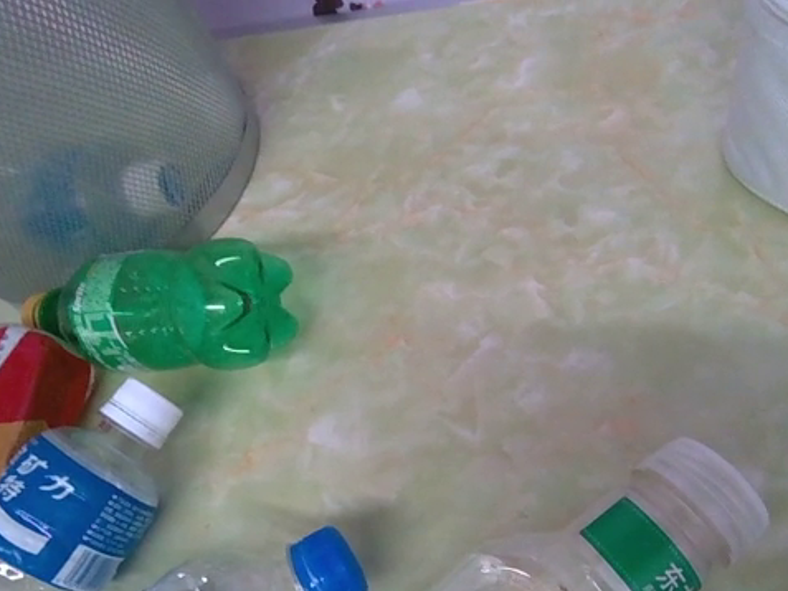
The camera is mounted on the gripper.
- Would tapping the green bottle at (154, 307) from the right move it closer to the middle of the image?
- no
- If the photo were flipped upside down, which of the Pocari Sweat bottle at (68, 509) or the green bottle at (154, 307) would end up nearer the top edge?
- the Pocari Sweat bottle
